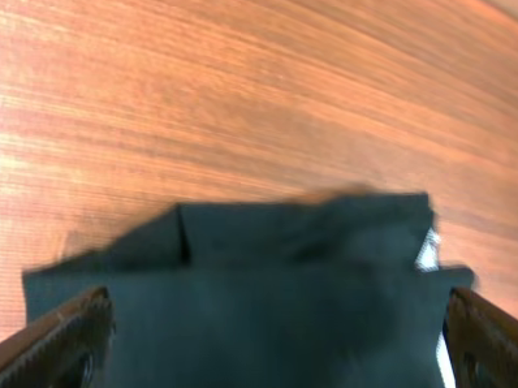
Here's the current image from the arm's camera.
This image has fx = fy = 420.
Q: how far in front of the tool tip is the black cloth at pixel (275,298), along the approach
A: Approximately 0.122 meters
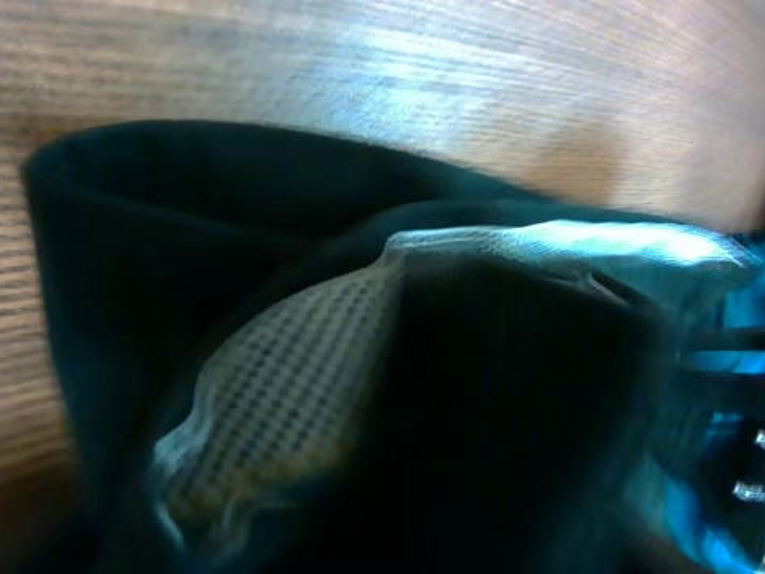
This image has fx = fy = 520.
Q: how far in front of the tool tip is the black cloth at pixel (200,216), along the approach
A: Approximately 0.017 meters
